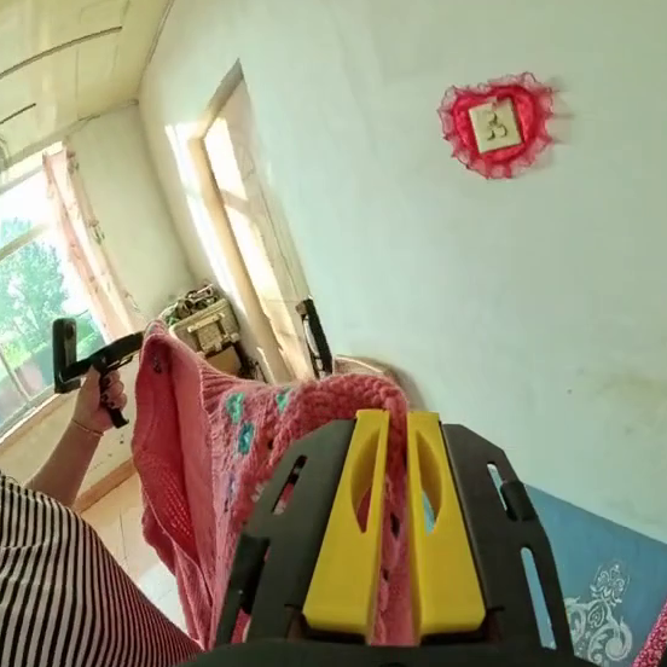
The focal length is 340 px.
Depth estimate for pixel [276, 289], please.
Its depth is about 192.3 cm.
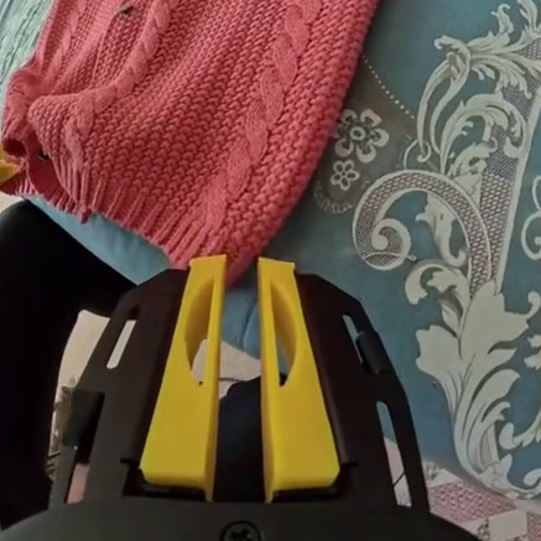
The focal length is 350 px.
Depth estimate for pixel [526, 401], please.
Its depth is about 14.1 cm.
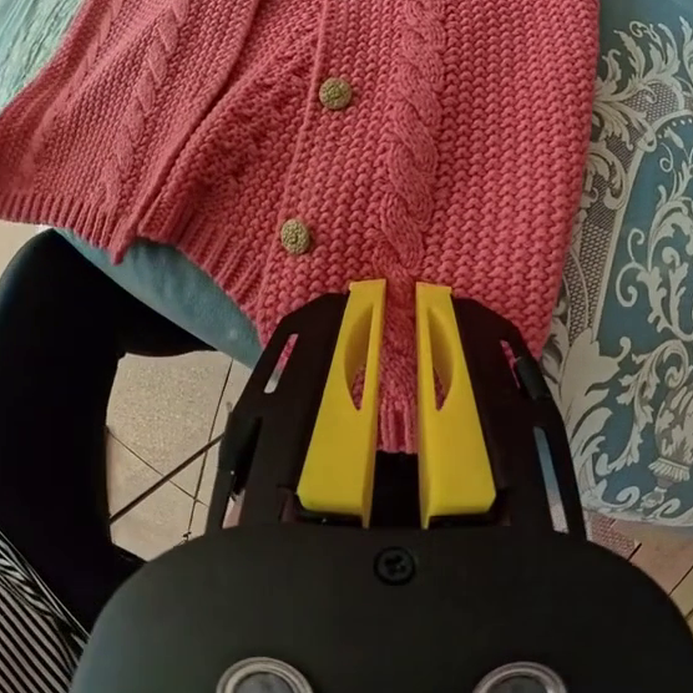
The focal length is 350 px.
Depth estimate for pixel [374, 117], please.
Its depth is about 14.8 cm.
